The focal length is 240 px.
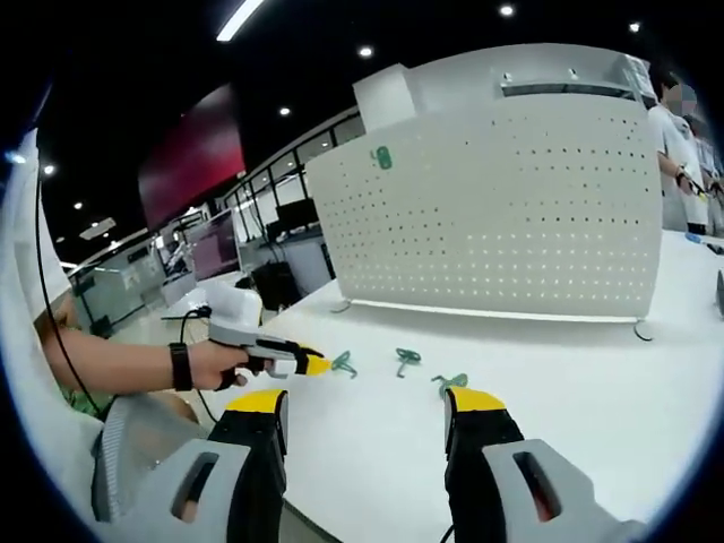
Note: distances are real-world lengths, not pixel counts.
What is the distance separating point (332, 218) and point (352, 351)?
0.300 metres

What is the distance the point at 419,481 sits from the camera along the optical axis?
0.564ft

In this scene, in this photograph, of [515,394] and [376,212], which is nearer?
[515,394]

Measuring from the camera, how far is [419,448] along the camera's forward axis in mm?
211

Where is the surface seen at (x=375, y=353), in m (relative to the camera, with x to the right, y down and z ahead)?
(0.015, 0.128, 0.402)

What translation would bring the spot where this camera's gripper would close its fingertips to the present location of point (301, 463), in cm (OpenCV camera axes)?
(-8.9, 16.5, 9.0)

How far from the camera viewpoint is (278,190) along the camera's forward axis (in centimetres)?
485.2

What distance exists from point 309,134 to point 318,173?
4330mm

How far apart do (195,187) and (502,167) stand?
32.19 inches

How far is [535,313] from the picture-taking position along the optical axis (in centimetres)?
34.6

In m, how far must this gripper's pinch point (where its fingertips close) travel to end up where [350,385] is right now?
0.241

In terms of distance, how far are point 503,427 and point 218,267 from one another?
3.068ft

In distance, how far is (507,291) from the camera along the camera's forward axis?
366mm

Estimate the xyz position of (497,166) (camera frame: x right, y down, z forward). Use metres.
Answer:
(0.198, -0.171, 0.293)

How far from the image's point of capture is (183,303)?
0.676m

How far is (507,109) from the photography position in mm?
237

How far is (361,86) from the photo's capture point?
2.270 metres

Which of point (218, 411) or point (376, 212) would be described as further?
point (376, 212)

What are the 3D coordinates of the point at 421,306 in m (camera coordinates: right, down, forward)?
(0.120, 0.056, 0.508)

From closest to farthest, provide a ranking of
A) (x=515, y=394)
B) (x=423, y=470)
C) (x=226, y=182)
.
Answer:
(x=423, y=470)
(x=515, y=394)
(x=226, y=182)

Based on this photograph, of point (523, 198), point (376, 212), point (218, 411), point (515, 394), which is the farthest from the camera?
point (376, 212)

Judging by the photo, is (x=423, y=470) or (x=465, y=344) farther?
(x=465, y=344)

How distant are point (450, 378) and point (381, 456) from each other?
0.479 ft

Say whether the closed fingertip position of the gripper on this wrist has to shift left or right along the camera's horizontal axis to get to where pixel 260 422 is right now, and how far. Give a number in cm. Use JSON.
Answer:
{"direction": "left", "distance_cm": 5.2}

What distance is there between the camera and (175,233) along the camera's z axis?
4093 millimetres

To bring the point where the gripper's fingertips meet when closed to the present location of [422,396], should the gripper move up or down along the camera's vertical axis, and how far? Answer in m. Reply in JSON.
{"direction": "down", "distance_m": 0.099}

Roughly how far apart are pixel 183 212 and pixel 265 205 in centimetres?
516.4
